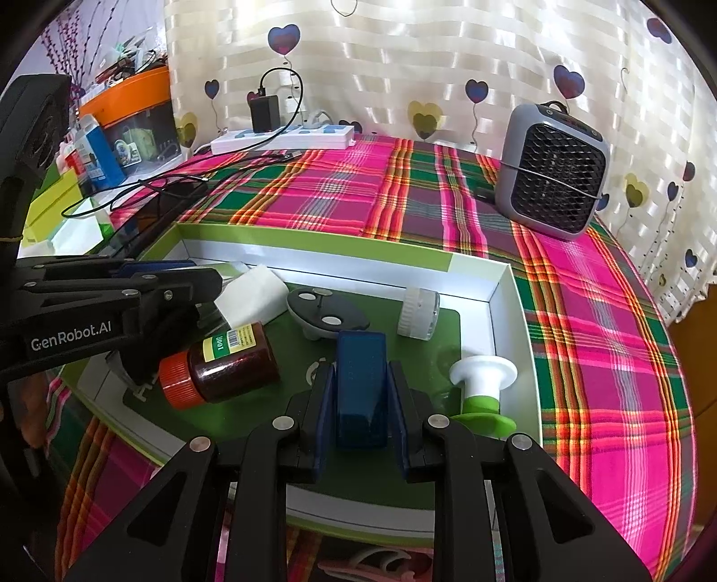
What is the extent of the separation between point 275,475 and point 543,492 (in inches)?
2.80

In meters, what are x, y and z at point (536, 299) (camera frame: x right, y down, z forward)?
(0.136, 0.000, 0.177)

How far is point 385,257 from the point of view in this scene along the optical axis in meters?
0.162

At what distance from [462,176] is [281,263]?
10.80 inches

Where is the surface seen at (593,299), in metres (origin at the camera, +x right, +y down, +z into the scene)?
(0.212, 0.000, 0.178)

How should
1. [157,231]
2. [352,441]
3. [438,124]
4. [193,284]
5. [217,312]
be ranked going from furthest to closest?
1. [438,124]
2. [157,231]
3. [217,312]
4. [193,284]
5. [352,441]

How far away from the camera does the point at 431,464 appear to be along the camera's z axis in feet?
0.214

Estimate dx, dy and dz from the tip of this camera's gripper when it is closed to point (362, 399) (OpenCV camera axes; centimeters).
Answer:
(0.1, 0.4, -2.2)

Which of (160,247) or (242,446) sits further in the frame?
(160,247)

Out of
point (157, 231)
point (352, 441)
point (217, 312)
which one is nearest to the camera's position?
point (352, 441)

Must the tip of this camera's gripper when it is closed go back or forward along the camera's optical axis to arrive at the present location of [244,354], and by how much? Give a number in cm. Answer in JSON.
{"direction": "back", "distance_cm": 2.1}

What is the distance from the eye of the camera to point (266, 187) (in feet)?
0.920

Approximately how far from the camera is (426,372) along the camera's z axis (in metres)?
0.137

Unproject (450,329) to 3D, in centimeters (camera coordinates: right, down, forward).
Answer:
(5.5, 1.7, 15.5)

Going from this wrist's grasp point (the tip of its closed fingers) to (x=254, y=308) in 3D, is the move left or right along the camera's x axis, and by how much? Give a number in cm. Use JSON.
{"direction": "left", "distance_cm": 5.5}

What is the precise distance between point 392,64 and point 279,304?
1.465 ft

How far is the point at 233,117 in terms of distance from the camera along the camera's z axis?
1.480 feet

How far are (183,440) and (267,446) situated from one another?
0.078 metres

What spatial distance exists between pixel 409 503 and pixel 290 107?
586 millimetres

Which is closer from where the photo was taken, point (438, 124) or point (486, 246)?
point (486, 246)

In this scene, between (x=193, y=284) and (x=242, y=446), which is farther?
(x=193, y=284)

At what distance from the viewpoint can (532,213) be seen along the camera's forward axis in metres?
0.222

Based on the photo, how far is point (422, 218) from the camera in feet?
0.788

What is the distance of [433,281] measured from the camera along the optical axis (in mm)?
167

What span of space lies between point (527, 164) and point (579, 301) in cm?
13.2

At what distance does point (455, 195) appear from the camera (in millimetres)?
273

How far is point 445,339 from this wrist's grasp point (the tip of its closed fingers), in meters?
0.056
